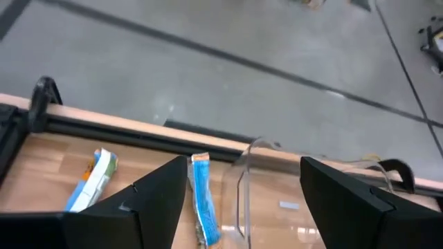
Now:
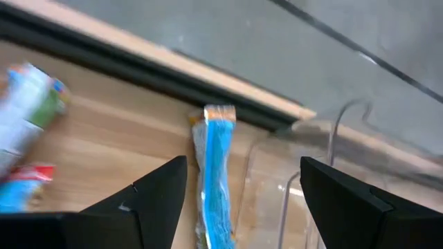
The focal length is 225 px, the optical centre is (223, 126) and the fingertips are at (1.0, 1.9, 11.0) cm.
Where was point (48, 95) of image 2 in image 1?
[110, 162]
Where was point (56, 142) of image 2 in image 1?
[113, 185]
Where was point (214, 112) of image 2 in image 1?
[196, 156]
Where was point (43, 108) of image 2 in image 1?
[110, 168]
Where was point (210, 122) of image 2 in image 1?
[195, 162]
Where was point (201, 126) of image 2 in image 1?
[190, 165]
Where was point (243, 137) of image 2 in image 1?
[218, 170]
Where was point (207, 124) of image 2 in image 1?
[193, 164]
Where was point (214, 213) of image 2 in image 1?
[205, 214]
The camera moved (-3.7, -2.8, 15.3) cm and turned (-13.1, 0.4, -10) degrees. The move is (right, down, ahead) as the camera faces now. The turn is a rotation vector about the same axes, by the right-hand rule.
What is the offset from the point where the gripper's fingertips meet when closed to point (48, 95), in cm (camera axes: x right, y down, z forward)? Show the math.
Same point in image 1: (110, 162)
Lens distortion: small
With the camera's turn undone = (110, 162) rotated by (13.1, -0.4, 10) degrees = (108, 90)
Disparity in x = 108 - 48 = 60 px
Pixels from centre = 108 - 223 = -115 px
Depth = (focal length * move right - pixels from centre * move ahead) / disparity = (225 * (-3.7) - (-115) * 15.3) / 60 = (-832.5 - (-1759.5)) / 60 = 927 / 60 = 15.4 cm
Right of the camera ≈ -12.1 cm
Down from the camera ≈ -2.2 cm
Offset = (right, down, depth) - fingertips = (-12.1, -2.2, 15.4) - (1.0, 1.9, 11.0) = (-13.1, -4.1, 4.4) cm
Between the fingers? no
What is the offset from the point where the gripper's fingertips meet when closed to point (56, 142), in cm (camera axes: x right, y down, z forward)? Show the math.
Same point in image 1: (113, 185)
Lens distortion: small
With the camera's turn undone = (113, 185) rotated by (13.1, -0.4, 10) degrees = (110, 113)
Disparity in x = 110 - 56 = 54 px
Pixels from centre = 110 - 223 = -113 px
Depth = (focal length * move right - pixels from centre * move ahead) / disparity = (225 * (-3.7) - (-113) * 15.3) / 54 = (-832.5 - (-1728.9)) / 54 = 896.4 / 54 = 16.6 cm
Right of the camera ≈ -12.5 cm
Down from the camera ≈ 1.2 cm
Offset = (right, down, depth) - fingertips = (-12.5, 1.2, 16.6) - (1.0, 1.9, 11.0) = (-13.5, -0.7, 5.6) cm
Between the fingers? no
